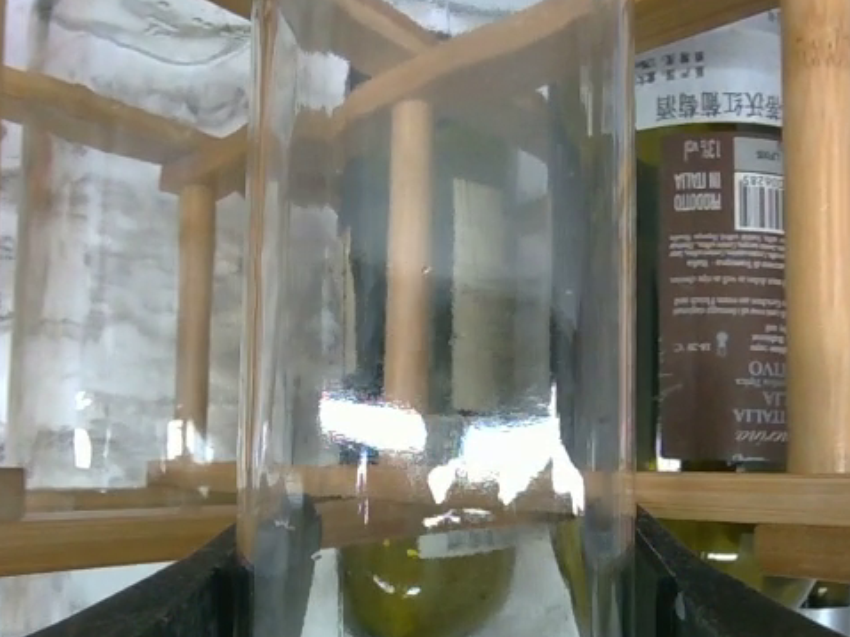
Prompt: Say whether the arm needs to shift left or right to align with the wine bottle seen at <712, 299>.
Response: right

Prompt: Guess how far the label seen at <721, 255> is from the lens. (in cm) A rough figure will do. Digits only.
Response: 18

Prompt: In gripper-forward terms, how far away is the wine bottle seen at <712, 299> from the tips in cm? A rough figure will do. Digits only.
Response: 5

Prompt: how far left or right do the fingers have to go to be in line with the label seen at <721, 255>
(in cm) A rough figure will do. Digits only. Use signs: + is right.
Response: 6

